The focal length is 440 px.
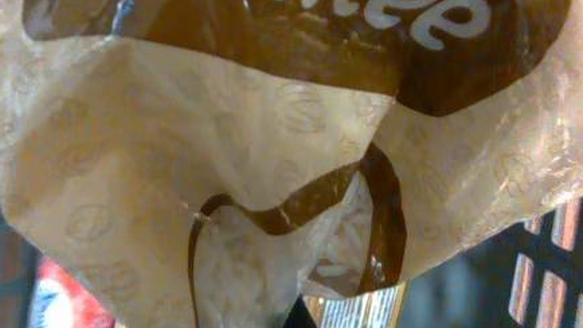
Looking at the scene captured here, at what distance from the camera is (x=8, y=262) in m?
0.22

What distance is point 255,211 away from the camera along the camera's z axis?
77 mm

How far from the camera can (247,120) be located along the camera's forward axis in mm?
74

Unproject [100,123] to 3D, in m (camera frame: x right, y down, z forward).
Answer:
(-0.032, -0.007, 0.071)

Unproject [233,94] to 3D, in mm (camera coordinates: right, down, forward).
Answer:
(-10, -12, 73)

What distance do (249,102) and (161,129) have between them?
0.052ft

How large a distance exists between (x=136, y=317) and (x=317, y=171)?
0.122ft

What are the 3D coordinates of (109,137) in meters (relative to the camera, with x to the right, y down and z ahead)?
(-0.031, -0.004, 0.071)

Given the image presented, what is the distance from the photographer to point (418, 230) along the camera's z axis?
0.296ft

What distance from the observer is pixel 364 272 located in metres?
0.09

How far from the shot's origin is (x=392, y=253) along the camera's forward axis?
0.296 ft

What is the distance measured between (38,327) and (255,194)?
18.5cm

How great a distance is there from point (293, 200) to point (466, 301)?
0.562 feet

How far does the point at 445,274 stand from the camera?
0.22 meters

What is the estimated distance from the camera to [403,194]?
89 mm

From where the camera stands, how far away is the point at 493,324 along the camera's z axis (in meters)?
0.21

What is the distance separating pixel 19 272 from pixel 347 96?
0.23 metres
